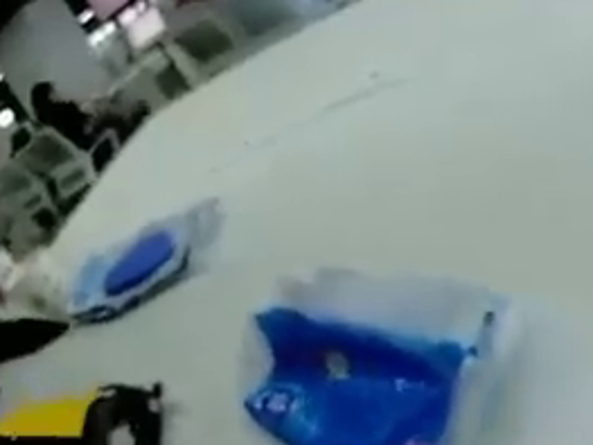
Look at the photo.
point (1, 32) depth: 4486 mm
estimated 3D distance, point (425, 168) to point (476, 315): 201 mm
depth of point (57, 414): 89 mm
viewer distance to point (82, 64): 4919 mm
